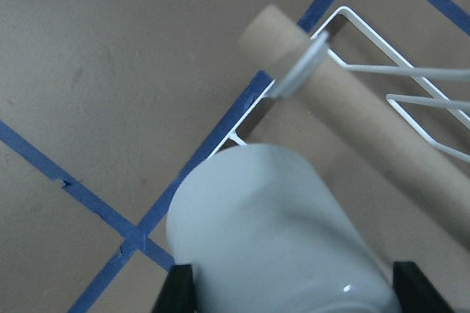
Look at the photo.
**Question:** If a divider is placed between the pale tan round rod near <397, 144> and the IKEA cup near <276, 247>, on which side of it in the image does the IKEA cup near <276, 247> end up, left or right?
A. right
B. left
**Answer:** B.

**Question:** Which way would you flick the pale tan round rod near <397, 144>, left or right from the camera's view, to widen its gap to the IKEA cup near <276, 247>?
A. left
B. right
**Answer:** B.

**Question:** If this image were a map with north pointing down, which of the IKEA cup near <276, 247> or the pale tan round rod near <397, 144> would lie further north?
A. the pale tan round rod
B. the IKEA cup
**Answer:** B.

